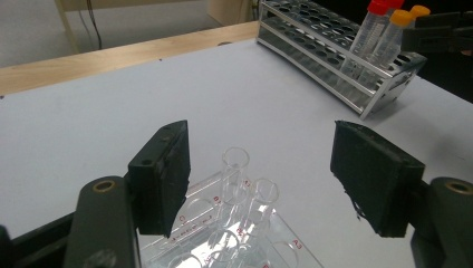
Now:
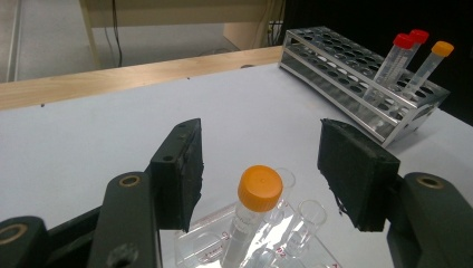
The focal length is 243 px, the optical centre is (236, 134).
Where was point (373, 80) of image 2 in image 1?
[349, 51]
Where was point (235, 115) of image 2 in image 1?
[210, 95]
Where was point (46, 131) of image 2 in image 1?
[6, 124]
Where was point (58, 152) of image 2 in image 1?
[20, 145]
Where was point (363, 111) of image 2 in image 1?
[341, 83]
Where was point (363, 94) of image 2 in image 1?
[340, 66]
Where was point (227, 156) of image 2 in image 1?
[200, 138]
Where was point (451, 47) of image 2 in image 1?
[427, 11]
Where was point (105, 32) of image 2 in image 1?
[80, 16]
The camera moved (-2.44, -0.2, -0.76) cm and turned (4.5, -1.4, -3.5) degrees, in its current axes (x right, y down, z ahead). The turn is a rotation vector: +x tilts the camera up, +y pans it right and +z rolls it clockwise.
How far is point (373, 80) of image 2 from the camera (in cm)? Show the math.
Same point in image 1: (349, 51)
Lens distortion: small
Corrected for the turn = (349, 51) rotated by (-4.5, 1.4, 3.5) degrees = (358, 78)
Disparity in x = 358 - 373 = -15 px
Pixels from centre = 358 - 236 = 122 px
Depth = (focal length * move right - pixels from centre * move ahead) / disparity = (243 * (-2.44) - 122 * (-0.76)) / (-15) = (-592.92 - (-92.72)) / (-15) = -500.2 / (-15) = 33.3 cm
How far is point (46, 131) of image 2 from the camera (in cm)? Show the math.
Same point in image 1: (6, 124)
Lens distortion: small
Corrected for the turn = (6, 124) rotated by (-4.5, 1.4, 3.5) degrees = (18, 130)
Disparity in x = 18 - 46 = -28 px
Pixels from centre = 18 - 236 = -218 px
Depth = (focal length * move right - pixels from centre * move ahead) / disparity = (243 * (-2.44) - (-218) * (-0.76)) / (-28) = (-592.92 - 165.68) / (-28) = -758.6 / (-28) = 27.1 cm
